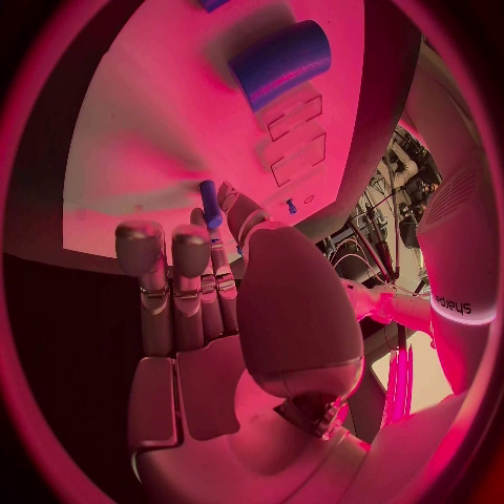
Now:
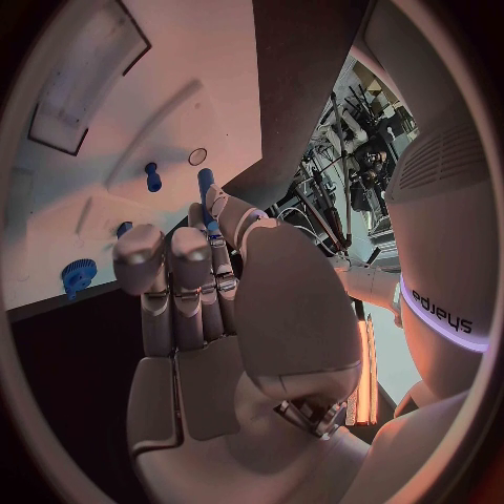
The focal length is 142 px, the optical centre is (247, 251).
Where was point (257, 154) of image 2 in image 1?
[333, 197]
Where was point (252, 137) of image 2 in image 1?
[334, 188]
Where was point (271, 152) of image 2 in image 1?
[341, 194]
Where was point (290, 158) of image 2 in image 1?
[352, 196]
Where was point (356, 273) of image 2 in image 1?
[400, 300]
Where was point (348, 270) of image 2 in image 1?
[393, 297]
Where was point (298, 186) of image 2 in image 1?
[353, 220]
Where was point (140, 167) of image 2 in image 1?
[283, 198]
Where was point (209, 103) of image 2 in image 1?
[323, 174]
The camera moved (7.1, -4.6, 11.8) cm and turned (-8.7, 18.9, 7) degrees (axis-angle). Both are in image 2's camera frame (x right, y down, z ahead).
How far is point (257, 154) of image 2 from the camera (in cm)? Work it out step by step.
Match in image 1: (333, 197)
Lens distortion: too large to triangulate
Depth by eye: about 21.1 cm
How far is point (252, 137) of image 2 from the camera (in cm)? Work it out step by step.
Match in image 1: (334, 188)
Lens distortion: too large to triangulate
Depth by eye: about 16.3 cm
